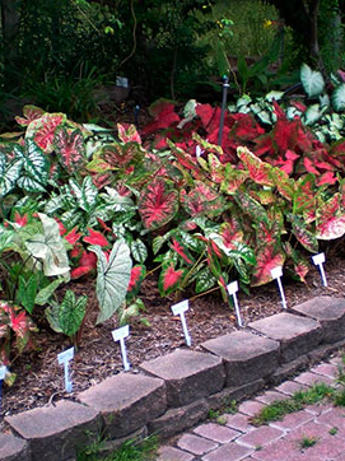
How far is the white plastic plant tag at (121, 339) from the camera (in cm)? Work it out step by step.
Endpoints: (123, 325), (124, 370)
Physical size: about 15.9 cm
Apparent size = sqrt((124 - 123)^2 + (370 - 325)^2) = 45 px
Focal length: about 860 px
Distance = focal length * physical size / apparent size = 860 * 15.9 / 45 = 303.9 cm
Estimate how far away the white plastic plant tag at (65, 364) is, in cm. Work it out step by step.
Endpoints: (70, 347), (67, 392)
Physical size: about 15.2 cm
Apparent size = sqrt((70 - 67)^2 + (392 - 347)^2) = 45 px
Distance = focal length * physical size / apparent size = 860 * 15.2 / 45 = 290.5 cm
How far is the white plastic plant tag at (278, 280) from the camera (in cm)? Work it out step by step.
Endpoints: (277, 266), (283, 309)
Physical size: about 18.4 cm
Apparent size = sqrt((283 - 277)^2 + (309 - 266)^2) = 43 px
Distance = focal length * physical size / apparent size = 860 * 18.4 / 43 = 368.0 cm
